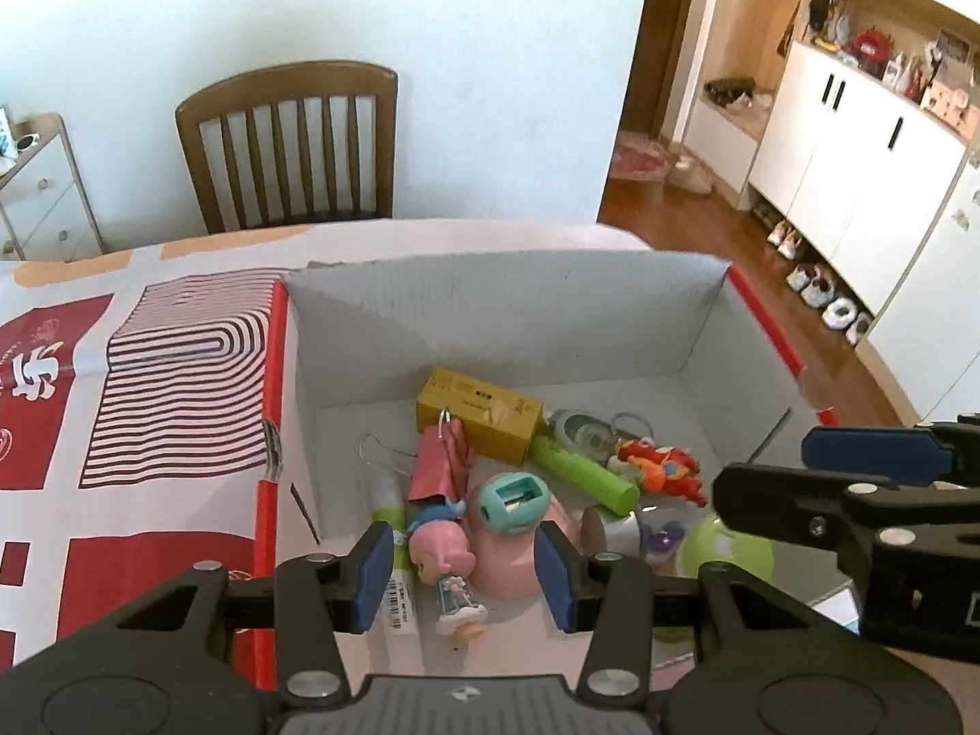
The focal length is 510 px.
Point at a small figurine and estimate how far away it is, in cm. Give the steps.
Location: (463, 613)
Edge pixels: (438, 610), (487, 611)
Size in the image = sqrt((487 - 438)^2 + (611 - 610)^2) = 49 px
Real size: about 2.3 cm
Depth = focal length * real size / size in the image = 510 * 2.3 / 49 = 23.9 cm
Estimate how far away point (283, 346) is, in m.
0.233
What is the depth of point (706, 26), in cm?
192.7
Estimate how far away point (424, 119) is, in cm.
98.9
